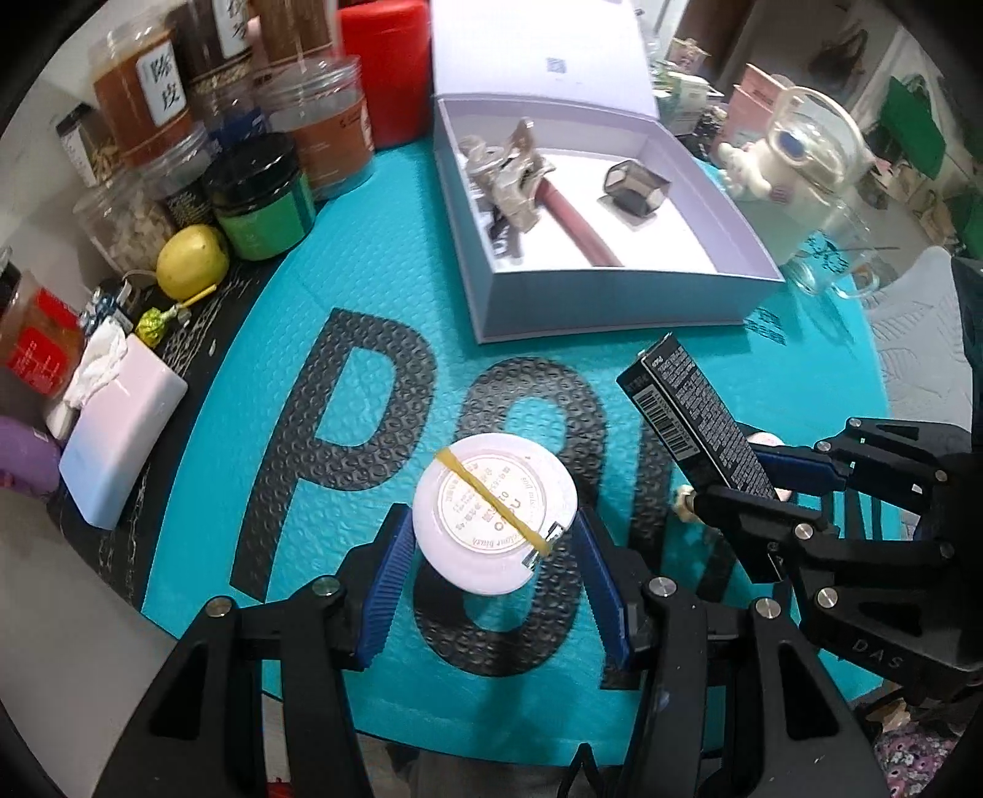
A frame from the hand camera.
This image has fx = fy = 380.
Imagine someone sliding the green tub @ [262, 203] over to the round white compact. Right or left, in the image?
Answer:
Right
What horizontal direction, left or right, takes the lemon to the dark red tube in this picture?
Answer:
Right
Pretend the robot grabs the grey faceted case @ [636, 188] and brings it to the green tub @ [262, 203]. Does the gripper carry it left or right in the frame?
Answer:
Left
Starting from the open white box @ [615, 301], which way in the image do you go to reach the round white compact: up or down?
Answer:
Down
